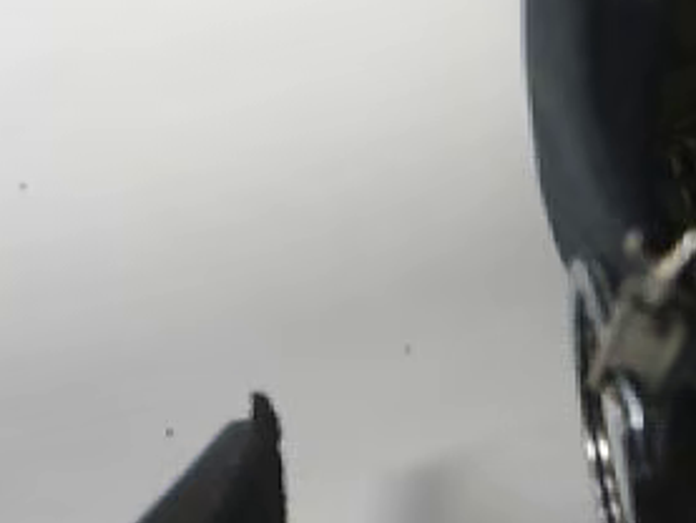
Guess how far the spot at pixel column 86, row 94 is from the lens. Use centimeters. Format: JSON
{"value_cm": 19.2}
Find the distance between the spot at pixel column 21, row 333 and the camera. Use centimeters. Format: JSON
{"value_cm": 17.9}
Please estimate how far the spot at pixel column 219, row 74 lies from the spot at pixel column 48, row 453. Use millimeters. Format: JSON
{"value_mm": 61}
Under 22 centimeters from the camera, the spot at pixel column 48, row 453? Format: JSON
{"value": true}
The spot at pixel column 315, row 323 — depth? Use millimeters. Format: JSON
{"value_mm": 173}
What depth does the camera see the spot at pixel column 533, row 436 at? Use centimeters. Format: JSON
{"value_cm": 16.2}
